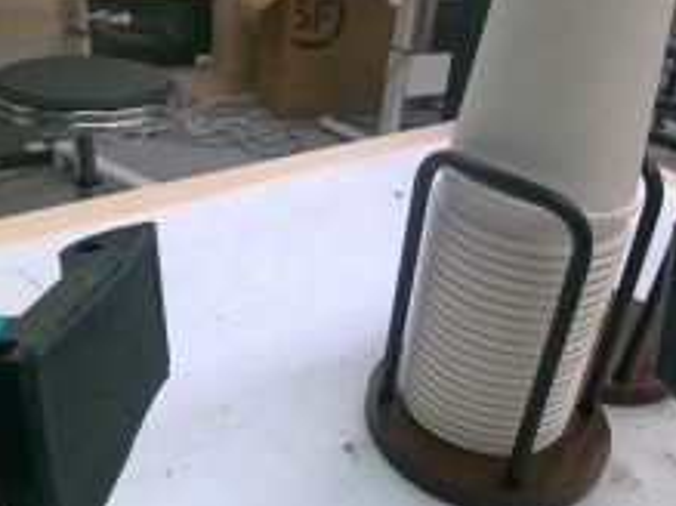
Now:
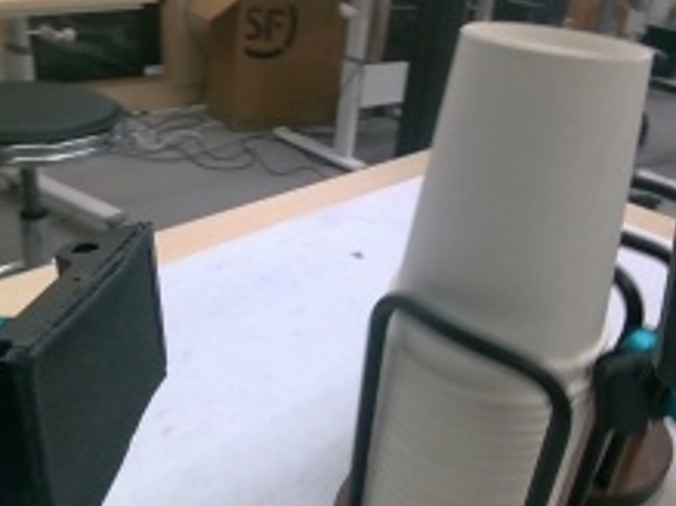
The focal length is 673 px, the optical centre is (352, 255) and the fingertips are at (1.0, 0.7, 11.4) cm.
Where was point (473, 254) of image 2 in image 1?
[517, 114]
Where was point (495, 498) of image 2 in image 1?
[522, 349]
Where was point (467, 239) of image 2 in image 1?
[512, 101]
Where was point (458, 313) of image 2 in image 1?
[500, 165]
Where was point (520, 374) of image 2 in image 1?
[554, 215]
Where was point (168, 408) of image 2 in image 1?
[219, 301]
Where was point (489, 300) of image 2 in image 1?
[531, 155]
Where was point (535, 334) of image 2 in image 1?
[572, 186]
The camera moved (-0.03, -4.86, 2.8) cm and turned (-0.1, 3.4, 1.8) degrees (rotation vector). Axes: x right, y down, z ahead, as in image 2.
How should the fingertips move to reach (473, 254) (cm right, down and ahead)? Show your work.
In image 1: (517, 114)
Lens distortion: small
Corrected for the turn = (517, 114) rotated by (0.1, -3.4, -1.8) degrees = (471, 110)
Shift in y = 110 - 254 = -144 px
Pixels from centre = 110 - 255 = -145 px
Depth = (focal length * move down - pixels from centre * move ahead) / shift = (673 * (-4.86) - (-145) * 2.8) / (-144) = (-3270.78 - (-406)) / (-144) = -2864.78 / (-144) = 19.9 cm
Right of the camera = (x - centre x) * depth / focal length = (473 - 352) * 19.9 / 673 = 3.6 cm
Down from the camera = (y - centre y) * depth / focal length = (254 - 255) * 19.9 / 673 = 0.0 cm
From the fingertips = (right, down, depth) - fingertips = (3.6, 0.0, 19.9) - (1.0, 0.7, 11.4) = (2.6, -0.7, 8.5) cm
Between the fingers? no
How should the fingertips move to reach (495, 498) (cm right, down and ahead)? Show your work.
In image 1: (522, 349)
Lens distortion: small
Corrected for the turn = (522, 349) rotated by (0.1, -3.4, -1.8) degrees = (483, 342)
Shift in y = 342 - 498 = -156 px
Pixels from centre = 342 - 255 = 87 px
Depth = (focal length * move down - pixels from centre * move ahead) / shift = (673 * (-4.86) - 87 * 2.8) / (-156) = (-3270.78 - 243.6) / (-156) = -3514.38 / (-156) = 22.5 cm
Right of the camera = (x - centre x) * depth / focal length = (495 - 352) * 22.5 / 673 = 4.8 cm
Down from the camera = (y - centre y) * depth / focal length = (498 - 255) * 22.5 / 673 = 8.1 cm
From the fingertips = (right, down, depth) - fingertips = (4.8, 8.1, 22.5) - (1.0, 0.7, 11.4) = (3.8, 7.4, 11.1) cm
Between the fingers? no
